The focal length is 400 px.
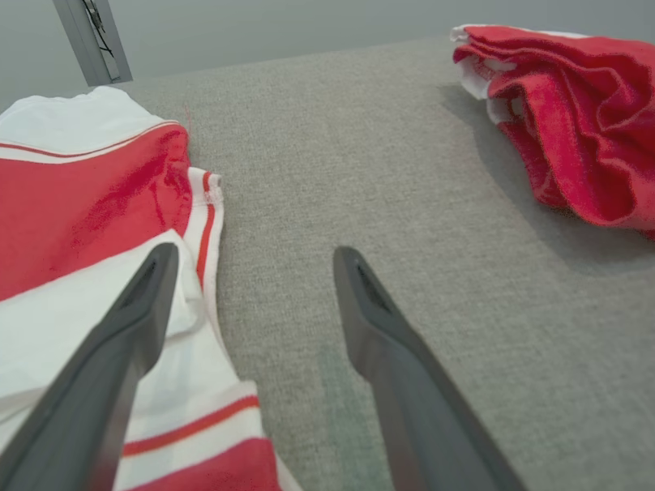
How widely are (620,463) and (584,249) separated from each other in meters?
0.08

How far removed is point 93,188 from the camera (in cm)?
17.2

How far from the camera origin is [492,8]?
25.02 inches

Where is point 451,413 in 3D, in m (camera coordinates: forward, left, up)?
(0.069, -0.020, -0.027)

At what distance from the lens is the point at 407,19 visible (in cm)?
61.4

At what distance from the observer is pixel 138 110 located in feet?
0.77

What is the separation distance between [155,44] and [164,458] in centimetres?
61.0

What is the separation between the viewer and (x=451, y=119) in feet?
0.78

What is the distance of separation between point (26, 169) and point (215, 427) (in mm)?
172

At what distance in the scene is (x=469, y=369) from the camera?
0.435 ft

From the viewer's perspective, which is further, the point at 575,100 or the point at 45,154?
the point at 45,154

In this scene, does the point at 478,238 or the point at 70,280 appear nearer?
the point at 70,280

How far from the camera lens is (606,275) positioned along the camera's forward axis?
16.1 centimetres

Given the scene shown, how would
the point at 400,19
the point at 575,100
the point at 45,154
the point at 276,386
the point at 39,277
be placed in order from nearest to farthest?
the point at 276,386
the point at 39,277
the point at 575,100
the point at 45,154
the point at 400,19

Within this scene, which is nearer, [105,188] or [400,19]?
[105,188]

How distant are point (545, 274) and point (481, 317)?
3.4cm

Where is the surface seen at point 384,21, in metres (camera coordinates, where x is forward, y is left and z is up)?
(0.607, -0.084, 0.338)

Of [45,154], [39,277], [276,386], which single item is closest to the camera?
[276,386]

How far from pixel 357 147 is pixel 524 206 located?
0.08m

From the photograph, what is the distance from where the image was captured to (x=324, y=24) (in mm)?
590

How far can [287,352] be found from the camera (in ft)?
0.43

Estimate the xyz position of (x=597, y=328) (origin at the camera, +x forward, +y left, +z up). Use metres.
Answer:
(0.146, -0.088, -0.027)
